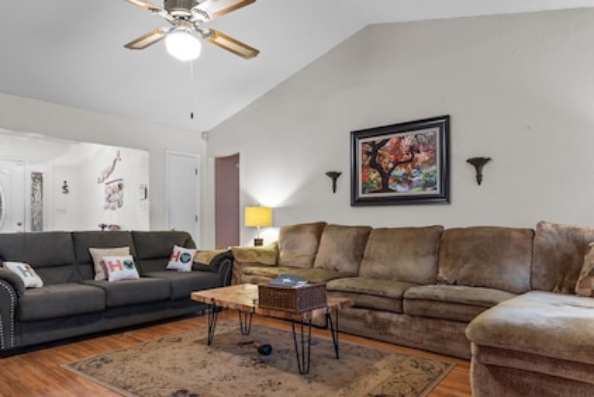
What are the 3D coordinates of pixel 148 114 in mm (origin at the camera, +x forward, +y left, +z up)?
(5504, 1953, 1102)

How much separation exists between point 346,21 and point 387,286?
283cm

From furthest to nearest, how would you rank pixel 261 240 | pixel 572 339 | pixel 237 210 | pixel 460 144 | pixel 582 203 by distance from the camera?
1. pixel 237 210
2. pixel 261 240
3. pixel 460 144
4. pixel 582 203
5. pixel 572 339

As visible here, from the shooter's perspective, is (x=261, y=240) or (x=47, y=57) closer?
(x=47, y=57)

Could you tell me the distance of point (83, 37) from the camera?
12.7ft

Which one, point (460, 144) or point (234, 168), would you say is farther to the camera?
point (234, 168)

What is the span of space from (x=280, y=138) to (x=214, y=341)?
2884 mm

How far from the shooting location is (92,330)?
3.49 metres

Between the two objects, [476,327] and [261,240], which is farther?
[261,240]

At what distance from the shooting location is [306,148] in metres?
5.07

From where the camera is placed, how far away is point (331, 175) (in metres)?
4.77

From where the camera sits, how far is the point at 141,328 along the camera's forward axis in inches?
149

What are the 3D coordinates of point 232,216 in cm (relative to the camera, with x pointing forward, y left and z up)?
(643, 100, -29)

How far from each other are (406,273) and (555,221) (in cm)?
132

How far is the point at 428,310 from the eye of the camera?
9.65 ft

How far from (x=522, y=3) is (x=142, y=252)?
439 cm

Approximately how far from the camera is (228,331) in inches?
141

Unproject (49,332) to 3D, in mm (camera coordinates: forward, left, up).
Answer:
(3253, 1938, -1068)

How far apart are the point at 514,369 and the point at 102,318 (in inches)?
127

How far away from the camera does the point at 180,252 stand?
4.54 m

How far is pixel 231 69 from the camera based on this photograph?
15.8 ft

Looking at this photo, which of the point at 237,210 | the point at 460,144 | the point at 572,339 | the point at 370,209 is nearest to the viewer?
the point at 572,339

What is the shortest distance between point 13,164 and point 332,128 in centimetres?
532
